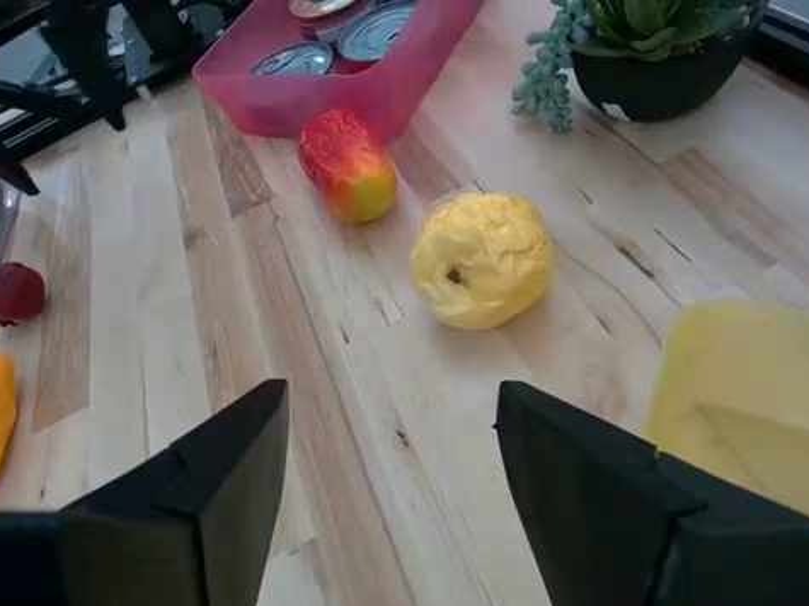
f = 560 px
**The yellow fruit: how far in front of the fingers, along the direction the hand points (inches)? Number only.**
6.3

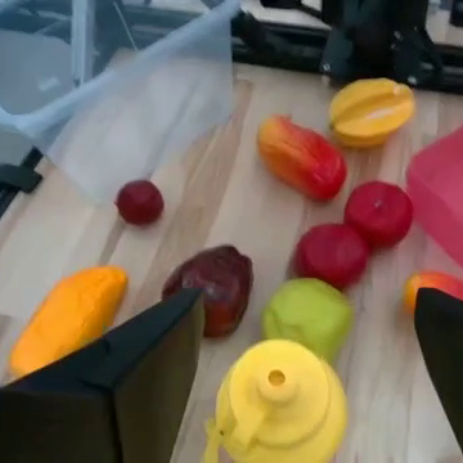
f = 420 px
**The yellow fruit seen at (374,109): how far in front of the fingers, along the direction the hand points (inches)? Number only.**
15.3

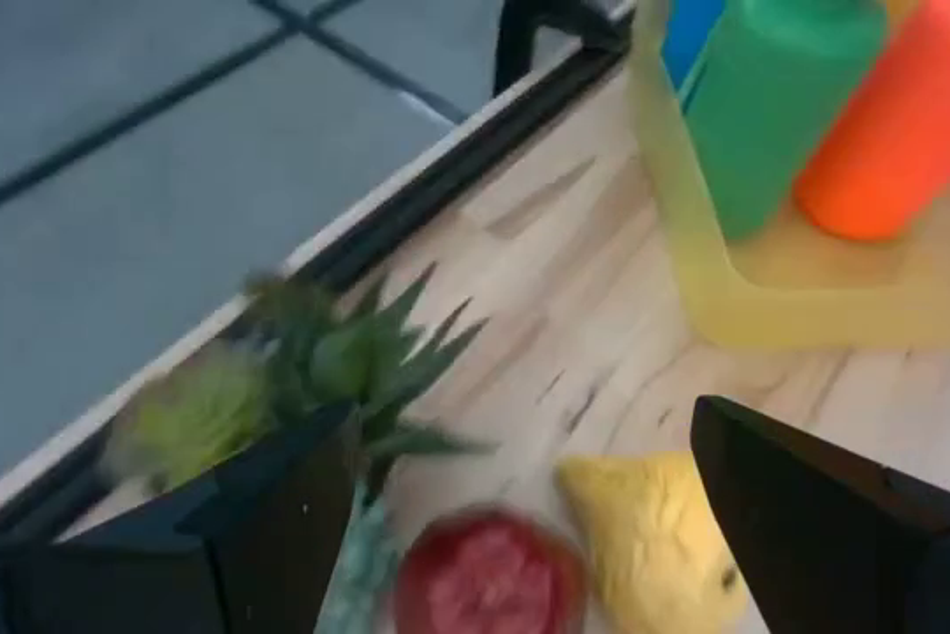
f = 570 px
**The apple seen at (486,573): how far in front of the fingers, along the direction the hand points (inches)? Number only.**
2.0

